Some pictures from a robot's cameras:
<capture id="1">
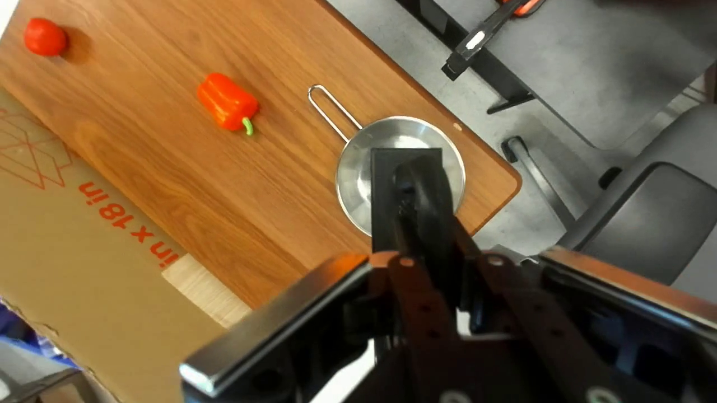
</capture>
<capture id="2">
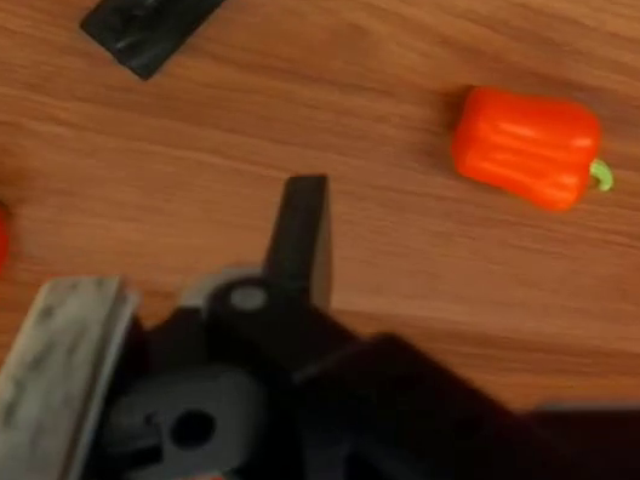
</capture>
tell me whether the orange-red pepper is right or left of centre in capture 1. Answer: left
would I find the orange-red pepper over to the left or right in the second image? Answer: right
